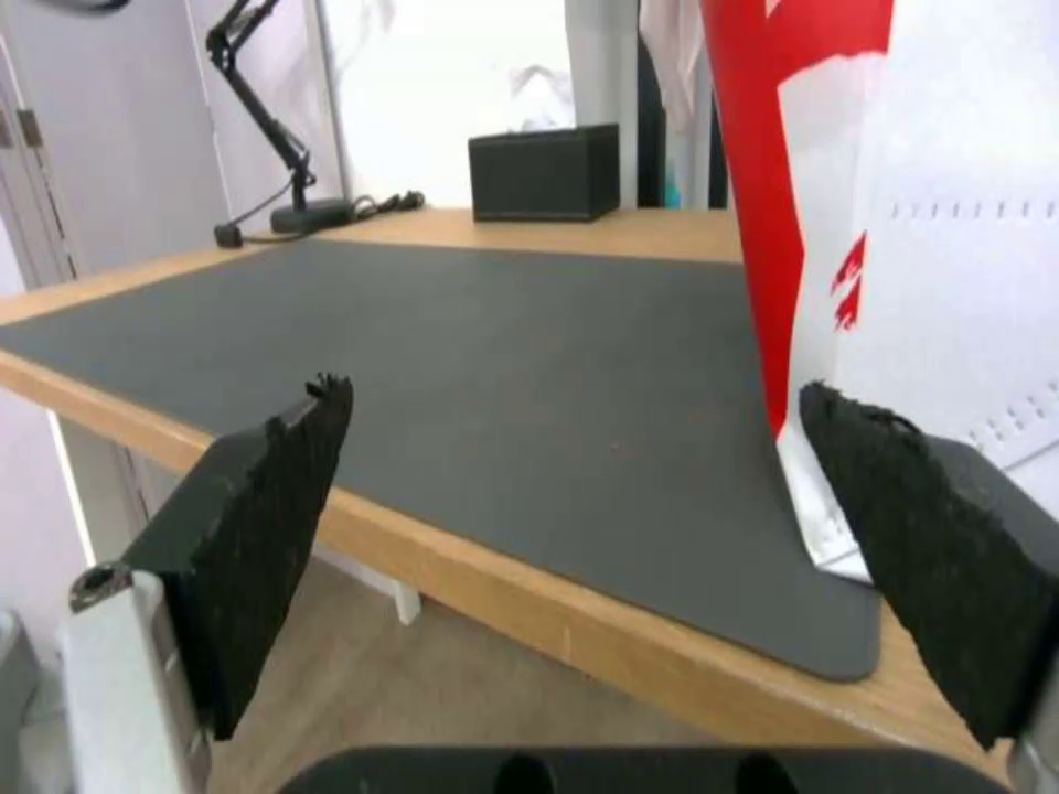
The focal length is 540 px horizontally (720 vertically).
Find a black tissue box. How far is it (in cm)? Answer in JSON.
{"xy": [541, 171], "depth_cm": 78.4}
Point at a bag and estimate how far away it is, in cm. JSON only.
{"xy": [949, 221], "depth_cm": 16.8}
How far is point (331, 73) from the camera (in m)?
1.103
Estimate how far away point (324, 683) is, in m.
1.231
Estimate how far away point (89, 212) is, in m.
1.006
